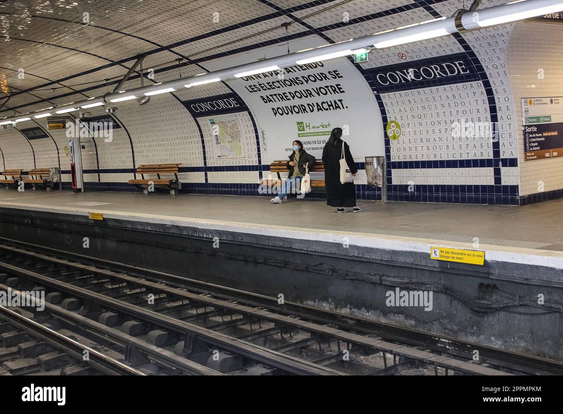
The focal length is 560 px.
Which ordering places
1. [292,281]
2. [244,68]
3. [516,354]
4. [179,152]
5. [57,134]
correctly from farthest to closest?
[57,134], [179,152], [244,68], [292,281], [516,354]

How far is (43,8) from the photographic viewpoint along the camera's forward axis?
386 inches

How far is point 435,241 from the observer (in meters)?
6.33

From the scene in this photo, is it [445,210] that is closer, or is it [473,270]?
[473,270]

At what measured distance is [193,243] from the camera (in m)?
9.90

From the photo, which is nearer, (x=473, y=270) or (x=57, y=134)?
(x=473, y=270)

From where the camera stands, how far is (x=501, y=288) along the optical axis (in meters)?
5.72

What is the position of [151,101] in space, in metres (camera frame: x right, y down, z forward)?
(-3.75, -3.04, 16.11)

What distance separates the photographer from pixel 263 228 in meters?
8.35

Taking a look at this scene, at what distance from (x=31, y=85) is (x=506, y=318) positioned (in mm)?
16684

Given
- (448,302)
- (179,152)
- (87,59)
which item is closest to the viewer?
(448,302)

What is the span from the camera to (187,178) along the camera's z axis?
55.6ft

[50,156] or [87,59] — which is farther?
[50,156]

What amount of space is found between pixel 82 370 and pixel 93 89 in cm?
1300

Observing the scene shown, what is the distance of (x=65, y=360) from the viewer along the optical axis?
623 centimetres

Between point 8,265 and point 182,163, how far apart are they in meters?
6.35

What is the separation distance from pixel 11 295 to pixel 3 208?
817cm

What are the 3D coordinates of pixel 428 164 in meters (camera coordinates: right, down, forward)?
(2.72, -0.78, 10.29)

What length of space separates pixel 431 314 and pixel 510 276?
1.16m

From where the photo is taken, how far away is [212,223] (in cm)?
934

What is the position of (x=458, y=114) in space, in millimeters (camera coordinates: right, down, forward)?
(3055, -1604, 9648)

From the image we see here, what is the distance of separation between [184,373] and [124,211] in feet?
24.8

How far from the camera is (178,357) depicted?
18.9 ft
